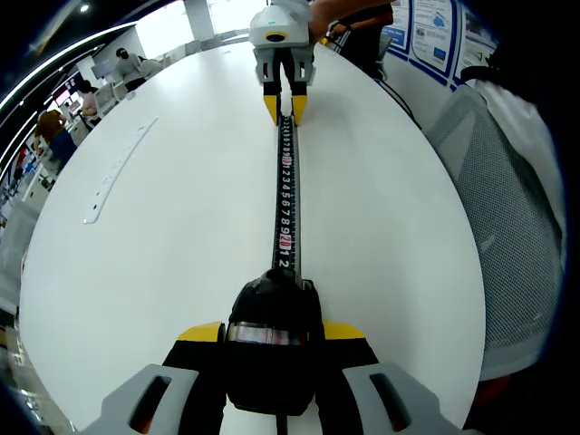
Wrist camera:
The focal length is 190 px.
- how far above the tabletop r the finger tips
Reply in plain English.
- The tool tip's height over the tabletop is 3.3 cm.
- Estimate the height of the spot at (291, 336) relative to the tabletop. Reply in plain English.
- Relative to the tabletop, the height of the spot at (291, 336) is 7.7 cm.
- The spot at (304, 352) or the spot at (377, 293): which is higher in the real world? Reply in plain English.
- The one that's higher is the spot at (304, 352).
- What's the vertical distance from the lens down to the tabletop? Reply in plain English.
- The camera is 16.2 cm above the tabletop.
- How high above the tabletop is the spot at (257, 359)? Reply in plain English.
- Relative to the tabletop, the height of the spot at (257, 359) is 8.1 cm.
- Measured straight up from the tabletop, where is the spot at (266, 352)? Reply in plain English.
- Measured up from the tabletop, the spot at (266, 352) is at 8.0 cm.
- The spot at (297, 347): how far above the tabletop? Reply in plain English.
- Measured up from the tabletop, the spot at (297, 347) is at 7.8 cm.
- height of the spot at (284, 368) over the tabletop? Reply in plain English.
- Relative to the tabletop, the height of the spot at (284, 368) is 8.1 cm.
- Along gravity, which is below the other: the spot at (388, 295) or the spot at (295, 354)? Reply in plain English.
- Of the spot at (388, 295) and the spot at (295, 354), the spot at (388, 295) is lower.
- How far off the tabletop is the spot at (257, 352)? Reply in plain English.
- Relative to the tabletop, the height of the spot at (257, 352) is 8.0 cm.
